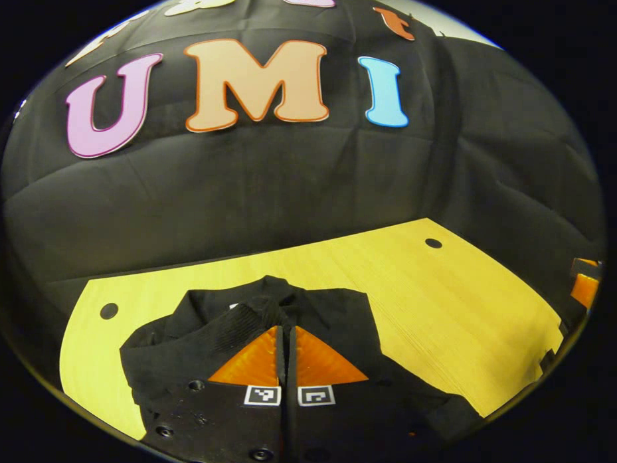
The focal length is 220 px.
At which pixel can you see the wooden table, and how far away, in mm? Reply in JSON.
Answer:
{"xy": [449, 305], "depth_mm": 252}

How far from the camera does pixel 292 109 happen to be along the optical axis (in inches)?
11.41

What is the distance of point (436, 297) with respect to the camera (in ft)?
0.890

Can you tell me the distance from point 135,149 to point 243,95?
19.4 cm

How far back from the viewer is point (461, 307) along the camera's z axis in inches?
9.61

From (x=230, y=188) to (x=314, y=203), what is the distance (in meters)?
0.156

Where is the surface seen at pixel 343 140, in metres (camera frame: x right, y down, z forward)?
(0.066, -0.188, 0.349)

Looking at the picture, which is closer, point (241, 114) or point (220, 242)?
point (241, 114)

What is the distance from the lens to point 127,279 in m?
0.270

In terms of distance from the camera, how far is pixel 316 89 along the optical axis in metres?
0.282

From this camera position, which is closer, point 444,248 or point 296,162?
point 296,162

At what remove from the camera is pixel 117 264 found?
27.4cm

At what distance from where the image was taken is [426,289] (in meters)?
0.292

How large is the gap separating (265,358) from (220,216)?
28.8 centimetres

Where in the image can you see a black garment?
[329, 313]

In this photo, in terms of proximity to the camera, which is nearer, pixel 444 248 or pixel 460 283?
pixel 460 283

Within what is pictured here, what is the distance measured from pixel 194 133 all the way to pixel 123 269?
31.8 centimetres

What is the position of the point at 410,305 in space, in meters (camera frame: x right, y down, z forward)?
(0.150, 0.119, 0.262)

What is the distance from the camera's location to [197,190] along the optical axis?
0.961 ft
